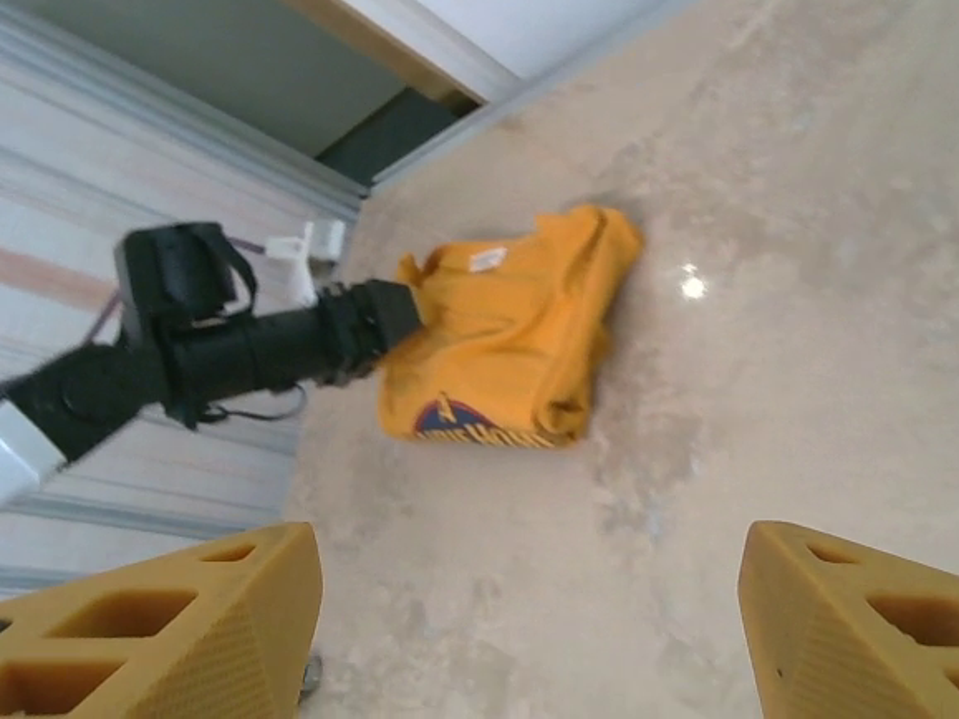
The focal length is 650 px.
**if the hand moves 67 cm straight ahead, does it still fall short of the fabric @ [502, 361]**
No.

**How far do the fingertips need to slide left or right to match up with the fabric @ [502, 361]?**
Left: 2.2 cm.

